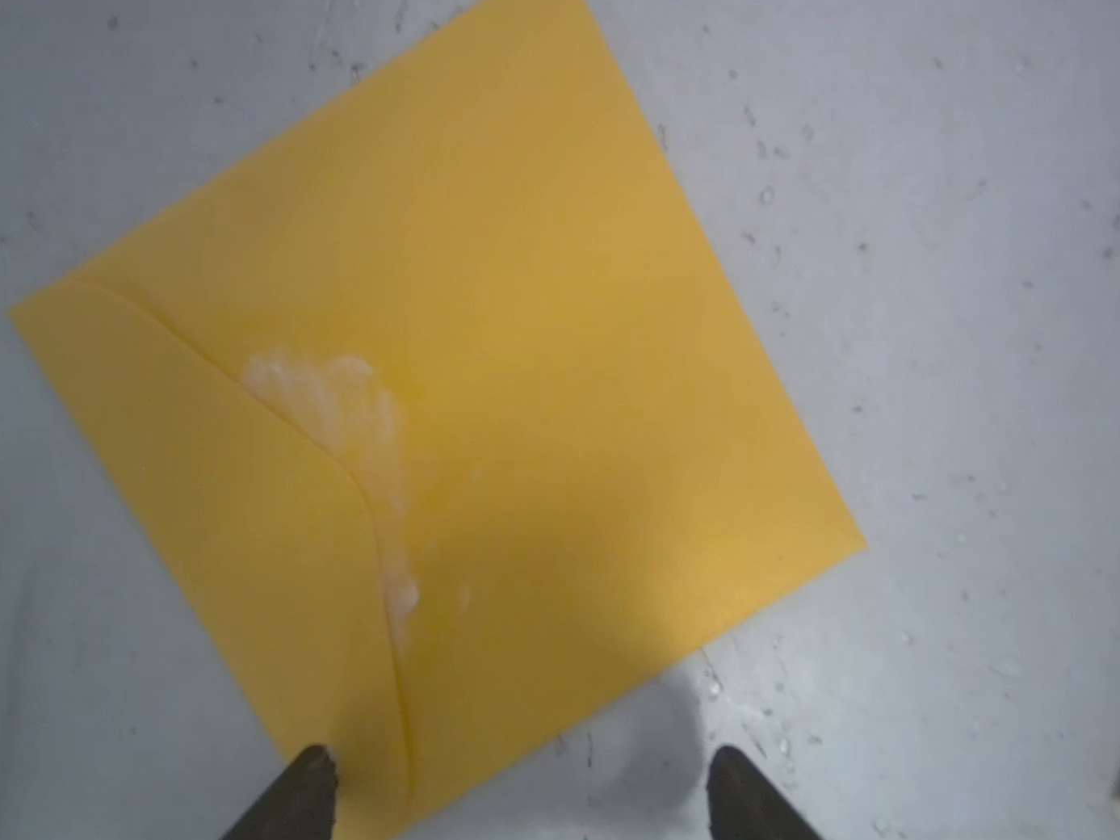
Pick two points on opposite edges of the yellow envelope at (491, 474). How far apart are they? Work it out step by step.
Physical size ≈ 11.1 cm
Opposite edges: (282, 136), (625, 691)
Apparent size = √((625 - 282)² + (691 - 136)²) = 652 px
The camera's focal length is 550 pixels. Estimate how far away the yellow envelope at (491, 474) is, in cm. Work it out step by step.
Distance = focal length × physical size / apparent size = 550 × 11.1 / 652 = 9.4 cm
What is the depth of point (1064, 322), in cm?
9.7
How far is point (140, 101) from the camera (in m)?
0.094
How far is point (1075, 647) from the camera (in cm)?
10.1
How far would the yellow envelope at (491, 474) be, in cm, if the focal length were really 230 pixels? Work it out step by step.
Distance = focal length × physical size / apparent size = 230 × 11.1 / 652 = 3.9 cm
